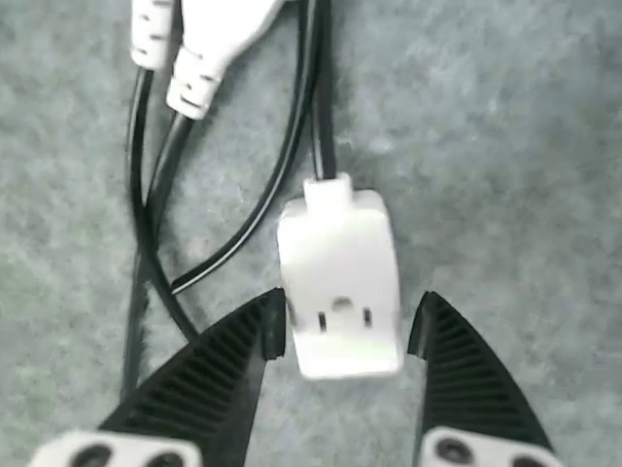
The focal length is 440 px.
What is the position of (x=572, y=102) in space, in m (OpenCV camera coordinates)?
(0.070, -0.033, 0.116)

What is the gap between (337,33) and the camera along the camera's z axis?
10.9 centimetres

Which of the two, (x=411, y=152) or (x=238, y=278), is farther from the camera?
(x=238, y=278)

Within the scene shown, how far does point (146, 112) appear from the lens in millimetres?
119

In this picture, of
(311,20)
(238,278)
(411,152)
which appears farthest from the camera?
(238,278)

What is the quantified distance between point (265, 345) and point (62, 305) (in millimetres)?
83

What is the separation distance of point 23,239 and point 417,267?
0.12 metres

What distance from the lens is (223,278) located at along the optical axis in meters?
0.14

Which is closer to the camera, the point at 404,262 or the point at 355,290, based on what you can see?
the point at 355,290

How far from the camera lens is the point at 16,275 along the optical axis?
0.15m

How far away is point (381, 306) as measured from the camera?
0.12m

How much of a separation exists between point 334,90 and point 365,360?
0.08 m

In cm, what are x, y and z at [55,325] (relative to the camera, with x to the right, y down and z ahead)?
(-8.9, 3.4, 15.7)

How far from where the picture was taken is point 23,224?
0.14m

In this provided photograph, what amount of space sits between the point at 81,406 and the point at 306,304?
11.6 cm

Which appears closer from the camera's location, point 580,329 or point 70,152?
point 70,152

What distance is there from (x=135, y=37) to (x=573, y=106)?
0.11m

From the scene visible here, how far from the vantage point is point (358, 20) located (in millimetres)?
108

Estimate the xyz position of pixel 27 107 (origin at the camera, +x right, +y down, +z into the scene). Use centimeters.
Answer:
(-7.5, -3.3, 12.0)

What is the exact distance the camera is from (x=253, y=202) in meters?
0.13

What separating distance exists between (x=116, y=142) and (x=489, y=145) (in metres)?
0.10

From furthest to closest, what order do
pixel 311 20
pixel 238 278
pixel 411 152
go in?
1. pixel 238 278
2. pixel 411 152
3. pixel 311 20

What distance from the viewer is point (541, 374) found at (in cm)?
16.2
